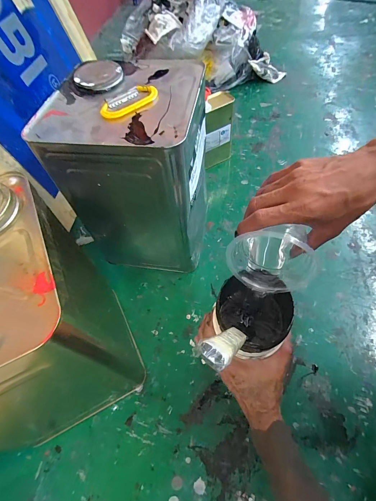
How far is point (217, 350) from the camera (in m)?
0.25
